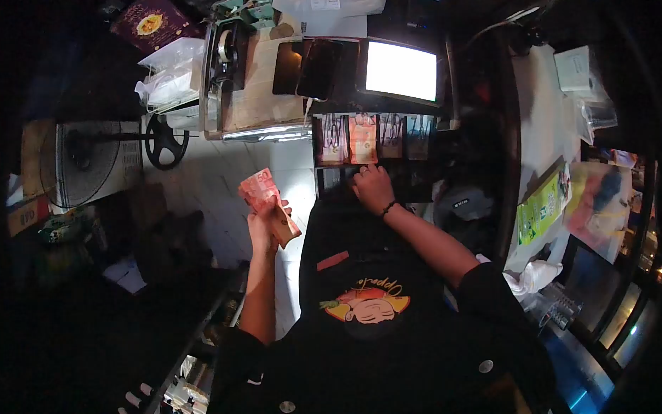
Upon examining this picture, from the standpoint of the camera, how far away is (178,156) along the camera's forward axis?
1.16 metres

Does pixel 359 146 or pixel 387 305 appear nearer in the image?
pixel 387 305

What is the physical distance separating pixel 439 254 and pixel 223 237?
136.1cm

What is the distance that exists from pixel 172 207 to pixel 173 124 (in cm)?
70.1

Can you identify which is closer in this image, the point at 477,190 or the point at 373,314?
the point at 373,314

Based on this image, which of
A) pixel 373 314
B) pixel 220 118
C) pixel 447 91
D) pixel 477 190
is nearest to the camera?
pixel 373 314

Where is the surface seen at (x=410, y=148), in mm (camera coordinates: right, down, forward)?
(200, -150, 513)

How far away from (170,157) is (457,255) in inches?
63.36

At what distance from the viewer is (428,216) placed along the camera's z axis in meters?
0.76

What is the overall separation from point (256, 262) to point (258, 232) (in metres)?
0.06

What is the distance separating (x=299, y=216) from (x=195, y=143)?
84.0cm

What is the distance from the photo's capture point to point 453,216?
28.66 inches

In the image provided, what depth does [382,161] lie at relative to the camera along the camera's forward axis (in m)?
0.55

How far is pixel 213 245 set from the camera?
133.5cm

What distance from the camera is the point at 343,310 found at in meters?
0.24

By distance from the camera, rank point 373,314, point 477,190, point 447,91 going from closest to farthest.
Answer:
point 373,314 < point 447,91 < point 477,190

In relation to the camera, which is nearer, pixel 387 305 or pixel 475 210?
pixel 387 305

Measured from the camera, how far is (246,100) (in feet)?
1.68

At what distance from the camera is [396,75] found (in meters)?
0.40

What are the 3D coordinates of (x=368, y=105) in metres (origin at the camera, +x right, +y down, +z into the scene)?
(0.080, -0.222, 0.435)

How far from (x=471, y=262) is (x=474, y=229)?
50.7cm

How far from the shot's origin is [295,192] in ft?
4.09

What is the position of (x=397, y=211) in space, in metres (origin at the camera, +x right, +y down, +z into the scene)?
(0.135, 0.008, 0.430)
